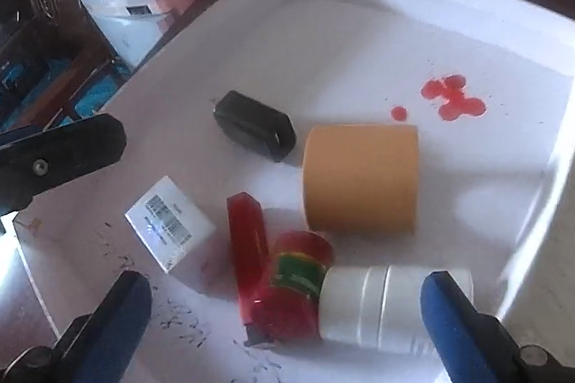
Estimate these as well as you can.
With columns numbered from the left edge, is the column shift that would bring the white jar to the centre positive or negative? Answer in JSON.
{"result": "negative"}
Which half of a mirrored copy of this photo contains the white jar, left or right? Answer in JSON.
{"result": "left"}
